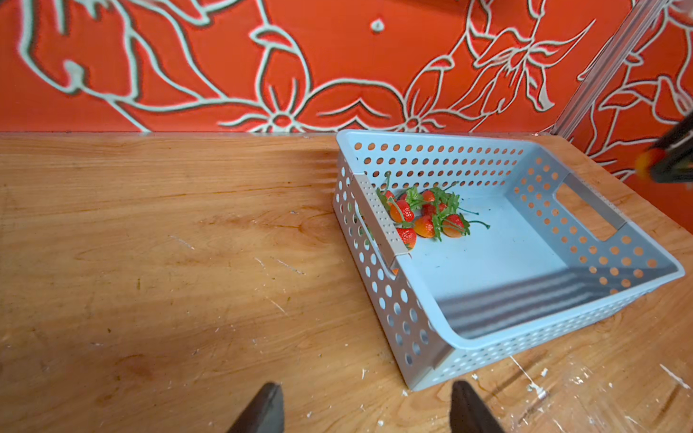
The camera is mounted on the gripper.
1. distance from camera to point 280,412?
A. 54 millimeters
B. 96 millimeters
B.
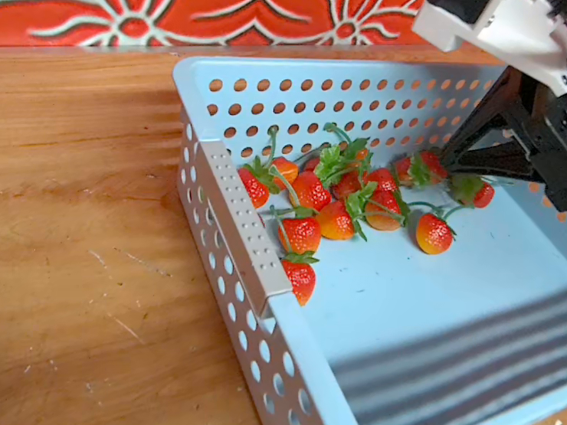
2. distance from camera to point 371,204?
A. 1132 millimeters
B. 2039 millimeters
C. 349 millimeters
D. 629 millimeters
C.
